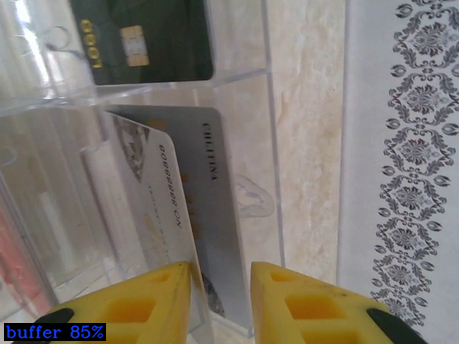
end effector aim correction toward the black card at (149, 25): 1.9 cm left, 7.0 cm up
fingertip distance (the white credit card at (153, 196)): 3.5 cm
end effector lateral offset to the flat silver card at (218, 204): 0.1 cm left
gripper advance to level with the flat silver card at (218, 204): 1.3 cm
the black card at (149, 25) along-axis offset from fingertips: 1.9 cm
